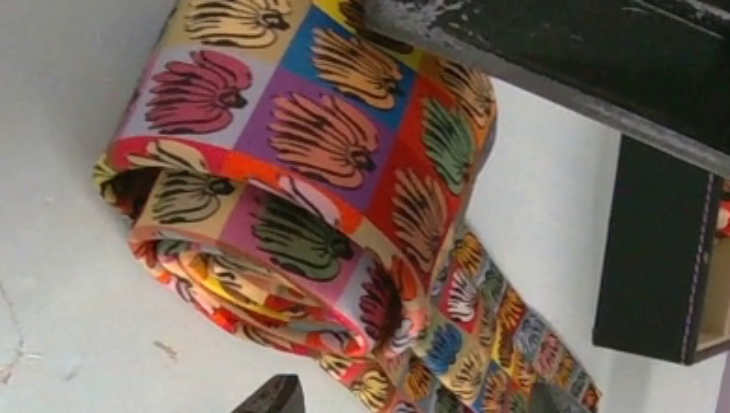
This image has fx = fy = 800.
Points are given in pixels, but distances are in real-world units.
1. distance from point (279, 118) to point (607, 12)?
6.2 cm.
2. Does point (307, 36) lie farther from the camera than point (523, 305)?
No.
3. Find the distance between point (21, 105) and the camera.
14.9 cm.
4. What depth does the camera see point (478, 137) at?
16.4 cm.
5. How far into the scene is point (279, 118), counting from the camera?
13.6 cm.
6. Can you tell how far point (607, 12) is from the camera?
14.6 cm.
